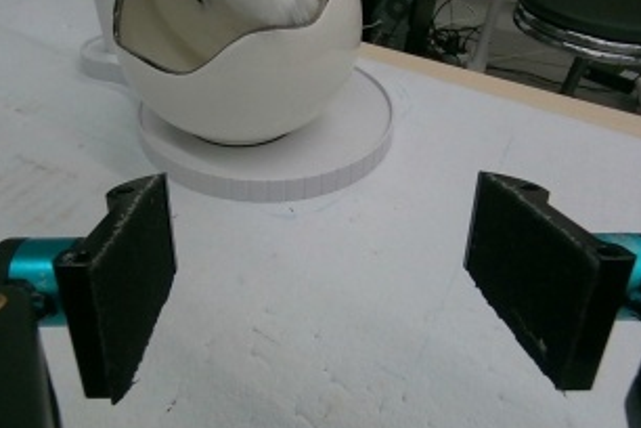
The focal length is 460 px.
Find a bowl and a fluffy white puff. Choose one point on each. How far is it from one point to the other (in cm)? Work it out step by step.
Bowl: at (237, 76), depth ≈ 20.5 cm
Fluffy white puff: at (277, 1), depth ≈ 18.7 cm
Gap across the image ≈ 3.1 cm
Depth gap = 20.5 − 18.7 = 1.8 cm
Distance = √(gap across the image² + depth gap²) = √(3.1² + 1.8²) = 3.6 cm
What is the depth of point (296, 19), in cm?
19.6
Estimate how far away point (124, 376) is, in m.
0.085
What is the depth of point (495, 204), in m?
0.103
